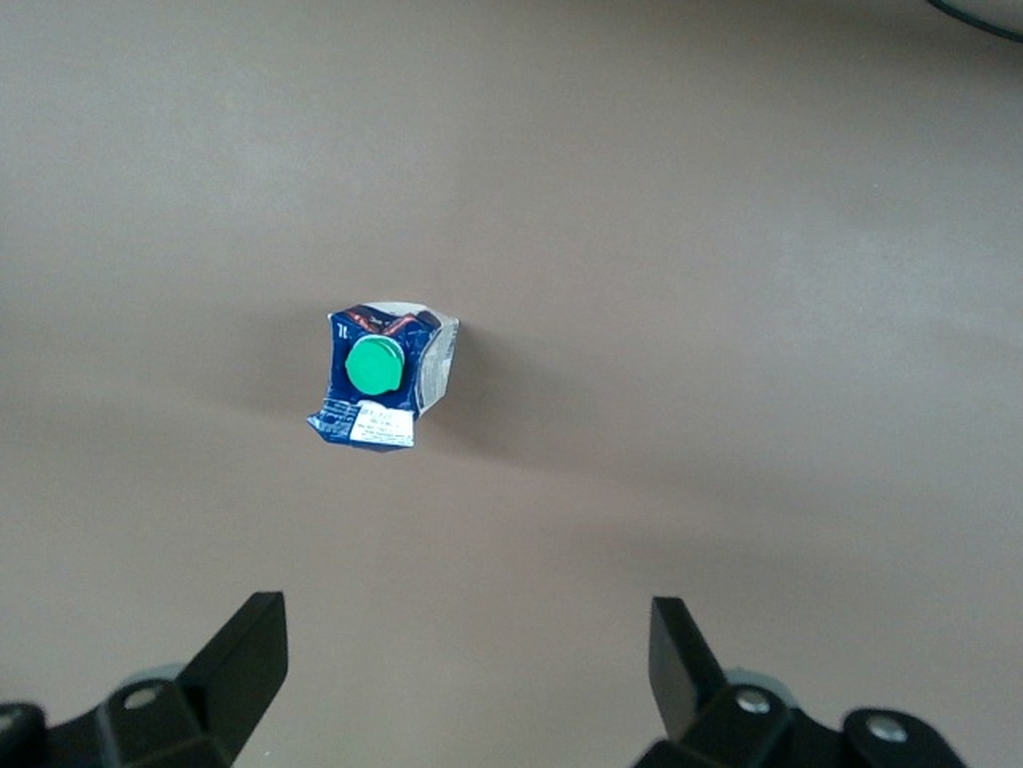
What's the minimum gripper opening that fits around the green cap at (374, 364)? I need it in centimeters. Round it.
3

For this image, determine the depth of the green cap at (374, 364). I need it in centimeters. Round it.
36

